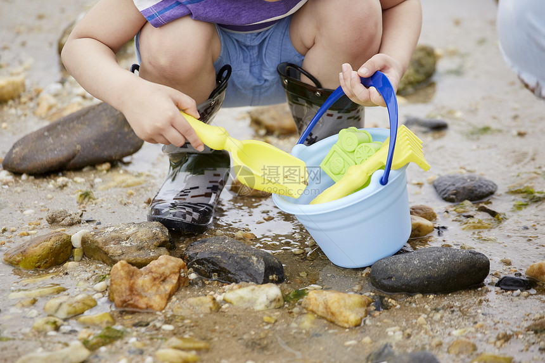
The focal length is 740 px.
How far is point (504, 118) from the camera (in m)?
1.332
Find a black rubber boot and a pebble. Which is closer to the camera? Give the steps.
Black rubber boot: pixel (193, 177), depth ~ 100.7 cm
Pebble: pixel (232, 261), depth ~ 83.5 cm
Compare the depths: 83.5 < 100.7
Closer: pebble
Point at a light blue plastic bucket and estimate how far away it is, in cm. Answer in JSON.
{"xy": [353, 212], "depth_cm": 80.9}
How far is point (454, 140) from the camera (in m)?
1.261
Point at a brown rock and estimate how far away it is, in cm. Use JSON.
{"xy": [127, 243], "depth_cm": 86.2}
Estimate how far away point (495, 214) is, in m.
0.982
